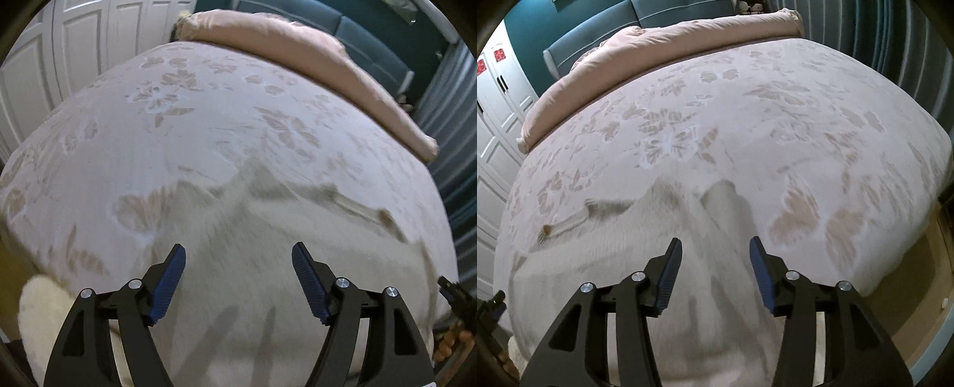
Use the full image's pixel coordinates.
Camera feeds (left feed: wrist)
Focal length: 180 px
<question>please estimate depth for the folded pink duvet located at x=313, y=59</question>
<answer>55.5 cm</answer>
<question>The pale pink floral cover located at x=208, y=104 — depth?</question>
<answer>29.3 cm</answer>
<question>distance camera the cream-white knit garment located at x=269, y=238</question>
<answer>19.4 cm</answer>
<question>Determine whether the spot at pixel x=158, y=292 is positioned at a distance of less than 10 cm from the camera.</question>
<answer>yes</answer>
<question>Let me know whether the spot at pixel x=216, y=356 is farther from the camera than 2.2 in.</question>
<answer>yes</answer>
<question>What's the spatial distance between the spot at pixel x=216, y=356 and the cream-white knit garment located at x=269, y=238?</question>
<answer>13.4 cm</answer>
